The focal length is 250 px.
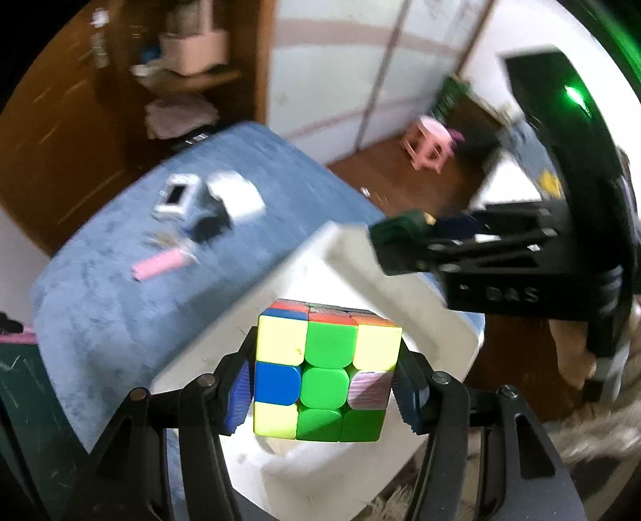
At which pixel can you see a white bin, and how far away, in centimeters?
[400, 289], 31.3 centimeters

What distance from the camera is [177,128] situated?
71.4cm

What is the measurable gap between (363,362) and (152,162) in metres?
1.455

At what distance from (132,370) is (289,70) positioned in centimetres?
92.1

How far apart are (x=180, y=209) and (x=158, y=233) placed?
0.054 meters

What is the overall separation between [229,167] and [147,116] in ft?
2.919

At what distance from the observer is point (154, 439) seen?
0.047 meters

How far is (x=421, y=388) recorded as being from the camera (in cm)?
6.7

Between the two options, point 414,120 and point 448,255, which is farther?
point 414,120

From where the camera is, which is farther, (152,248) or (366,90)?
(366,90)

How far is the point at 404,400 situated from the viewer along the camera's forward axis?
0.073m

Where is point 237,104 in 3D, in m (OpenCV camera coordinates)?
(-0.303, -0.593, 0.713)

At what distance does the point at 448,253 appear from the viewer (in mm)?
103

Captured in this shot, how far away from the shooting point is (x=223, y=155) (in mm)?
418

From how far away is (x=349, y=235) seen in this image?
1.023 feet

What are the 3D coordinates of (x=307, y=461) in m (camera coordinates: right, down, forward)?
(-0.017, 0.238, 0.236)

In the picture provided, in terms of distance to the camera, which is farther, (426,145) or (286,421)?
(426,145)

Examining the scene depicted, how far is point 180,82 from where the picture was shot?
1.657 feet

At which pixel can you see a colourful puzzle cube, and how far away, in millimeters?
[327, 367], 83 millimeters
